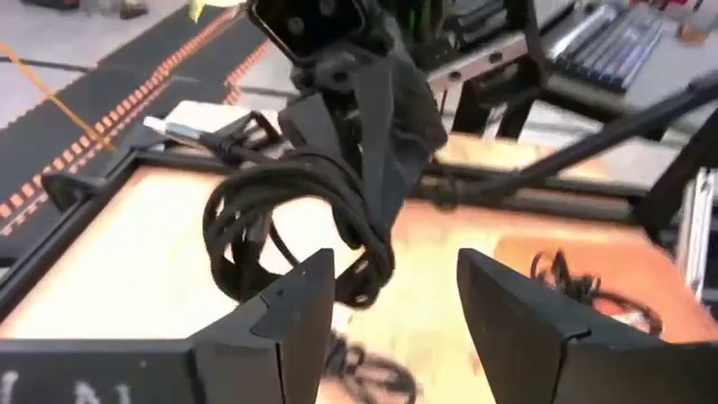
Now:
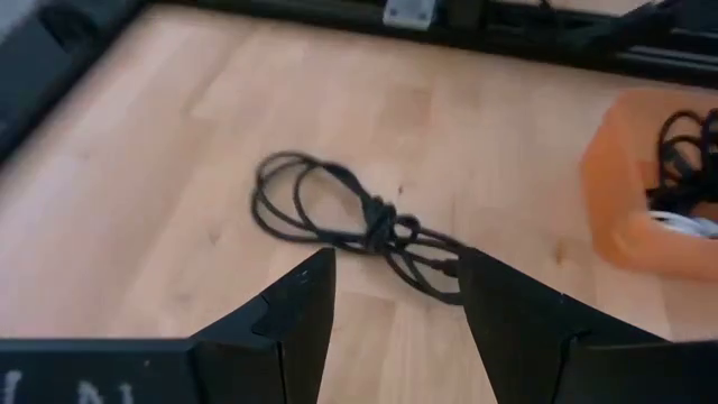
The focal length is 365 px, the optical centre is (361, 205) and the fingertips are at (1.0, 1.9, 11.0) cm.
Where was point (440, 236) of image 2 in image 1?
[382, 358]
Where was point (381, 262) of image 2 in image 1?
[335, 384]
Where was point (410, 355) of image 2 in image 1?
out of view
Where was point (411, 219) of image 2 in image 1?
[358, 347]
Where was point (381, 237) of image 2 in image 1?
[336, 365]
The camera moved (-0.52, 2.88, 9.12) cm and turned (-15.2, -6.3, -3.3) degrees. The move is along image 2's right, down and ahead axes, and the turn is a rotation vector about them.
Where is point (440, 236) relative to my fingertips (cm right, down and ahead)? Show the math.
Same point in image 1: (382, 358)
Lens distortion: small
Without the rotation = (382, 358) rotated by (15.2, 6.3, 3.3) degrees = (414, 256)
Disparity in x = 414 - 440 = -26 px
Pixels from centre = 414 - 361 = 53 px
Depth = (focal length × move right - pixels from centre × move ahead) / disparity = (365 × (-0.52) - 53 × 9.12) / (-26) = (-189.8 - 483.36) / (-26) = -673.16 / (-26) = 25.9 cm
Right of the camera = (x - centre x) × depth / focal length = (440 - 361) × 25.9 / 365 = 5.6 cm
Down from the camera = (y - centre y) × depth / focal length = (236 - 205) × 25.9 / 365 = 2.2 cm
From the fingertips = (right, down, depth) - fingertips = (5.6, 2.2, 25.9) - (1.0, 1.9, 11.0) = (4.6, 0.3, 14.9) cm
Would closing now pinch that exact spot? no
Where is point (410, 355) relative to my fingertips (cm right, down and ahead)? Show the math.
Same point in image 1: out of view, so can't triangulate
Depth ≈ 23.5 cm
Right of the camera = (x - centre x) × depth / focal length = (410 - 361) × 23.5 / 365 = 3.2 cm
Down from the camera = (y - centre y) × depth / focal length = (355 - 205) × 23.5 / 365 = 9.7 cm
From the fingertips = (right, down, depth) - fingertips = (3.2, 9.7, 23.5) - (1.0, 1.9, 11.0) = (2.2, 7.8, 12.5) cm
Would closing now pinch that exact spot? no
